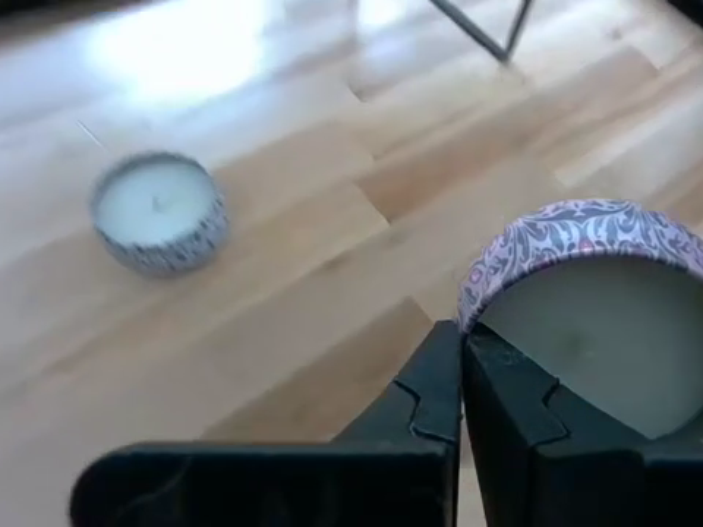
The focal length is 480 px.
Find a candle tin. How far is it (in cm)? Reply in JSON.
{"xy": [164, 258], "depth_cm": 23.1}
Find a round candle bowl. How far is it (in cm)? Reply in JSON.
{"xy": [596, 286], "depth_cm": 10.5}
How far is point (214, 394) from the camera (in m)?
0.229
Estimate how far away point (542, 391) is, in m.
0.071
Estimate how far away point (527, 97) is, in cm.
36.1
